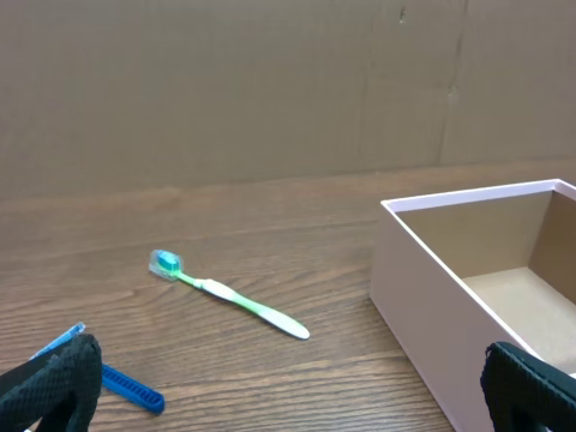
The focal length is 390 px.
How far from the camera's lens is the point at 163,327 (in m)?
0.34

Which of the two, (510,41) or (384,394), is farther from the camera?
(510,41)

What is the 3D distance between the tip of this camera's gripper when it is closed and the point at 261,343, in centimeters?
24.2

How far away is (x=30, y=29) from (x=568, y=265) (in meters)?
0.65

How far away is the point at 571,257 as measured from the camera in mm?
353

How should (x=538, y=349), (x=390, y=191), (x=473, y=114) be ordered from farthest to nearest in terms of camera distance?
(x=473, y=114)
(x=390, y=191)
(x=538, y=349)

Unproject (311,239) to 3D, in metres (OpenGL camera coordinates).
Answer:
(0.028, -0.028, -0.467)

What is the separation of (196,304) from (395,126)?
42.4 cm

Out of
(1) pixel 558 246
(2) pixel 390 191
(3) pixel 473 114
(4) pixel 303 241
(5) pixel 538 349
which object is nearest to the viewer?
(5) pixel 538 349

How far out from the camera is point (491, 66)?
59.7 centimetres

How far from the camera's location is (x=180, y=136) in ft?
1.87

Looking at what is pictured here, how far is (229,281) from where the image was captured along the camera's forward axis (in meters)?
0.40

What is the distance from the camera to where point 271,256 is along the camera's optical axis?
1.436 ft

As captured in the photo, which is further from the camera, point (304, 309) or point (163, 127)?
point (163, 127)

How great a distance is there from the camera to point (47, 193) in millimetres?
578

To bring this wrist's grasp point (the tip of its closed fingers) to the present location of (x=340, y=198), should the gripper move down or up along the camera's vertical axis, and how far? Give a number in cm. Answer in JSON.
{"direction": "up", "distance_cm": 5.9}

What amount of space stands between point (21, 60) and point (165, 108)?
179mm

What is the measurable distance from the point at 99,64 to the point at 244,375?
0.44 m

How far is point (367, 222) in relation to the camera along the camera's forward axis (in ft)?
1.64

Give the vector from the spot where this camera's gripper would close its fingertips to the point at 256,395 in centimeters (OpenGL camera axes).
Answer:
(-2.4, -9.6, -18.6)

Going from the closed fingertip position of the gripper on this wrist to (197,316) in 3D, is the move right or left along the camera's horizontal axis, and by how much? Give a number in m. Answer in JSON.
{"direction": "left", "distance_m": 0.083}

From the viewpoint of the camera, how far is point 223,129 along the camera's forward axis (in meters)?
0.58

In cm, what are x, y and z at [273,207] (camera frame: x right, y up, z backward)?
(-2.1, 1.2, -54.1)

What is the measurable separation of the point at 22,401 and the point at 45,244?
464 mm

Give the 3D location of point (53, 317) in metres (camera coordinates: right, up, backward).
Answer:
(-0.213, -0.092, -0.355)

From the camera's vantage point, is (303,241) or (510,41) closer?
(303,241)

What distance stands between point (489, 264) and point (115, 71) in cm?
51.0
